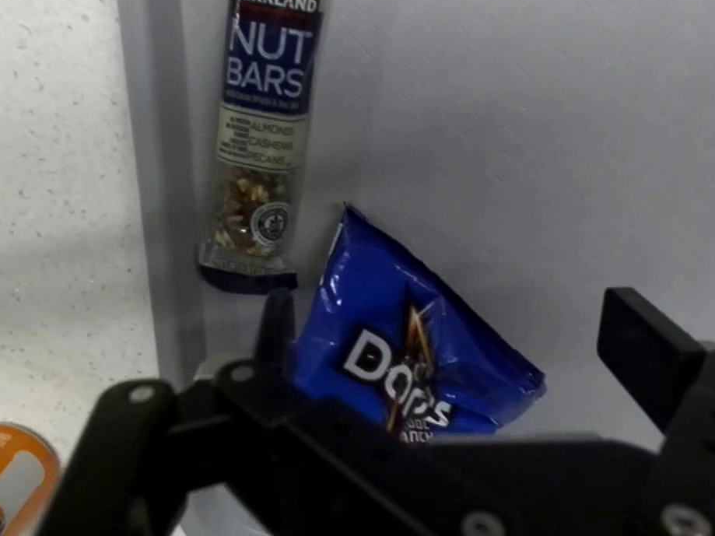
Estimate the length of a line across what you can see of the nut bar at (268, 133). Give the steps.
True span ≈ 3.7 cm
Endpoints: (218, 128), (307, 137)
Apparent span = sqrt((307 - 218)^2 + (137 - 128)^2) = 89 px
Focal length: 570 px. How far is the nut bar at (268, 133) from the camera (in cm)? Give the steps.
Distance from the camera = focal length * true span / apparent span = 570 * 3.7 / 89 = 23.7 cm
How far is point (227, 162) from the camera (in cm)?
23.5
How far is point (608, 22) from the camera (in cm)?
22.1
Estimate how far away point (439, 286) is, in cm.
23.2
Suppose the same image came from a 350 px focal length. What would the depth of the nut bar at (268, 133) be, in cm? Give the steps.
Distance from the camera = focal length * true span / apparent span = 350 * 3.7 / 89 = 14.6 cm
